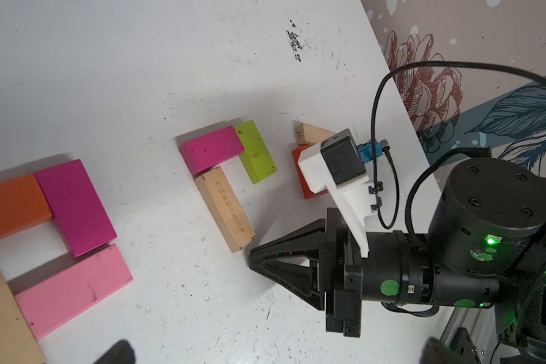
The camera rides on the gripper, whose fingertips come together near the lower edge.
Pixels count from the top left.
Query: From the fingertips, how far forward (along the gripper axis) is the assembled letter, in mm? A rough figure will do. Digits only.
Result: 115
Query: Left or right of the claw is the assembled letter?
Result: left
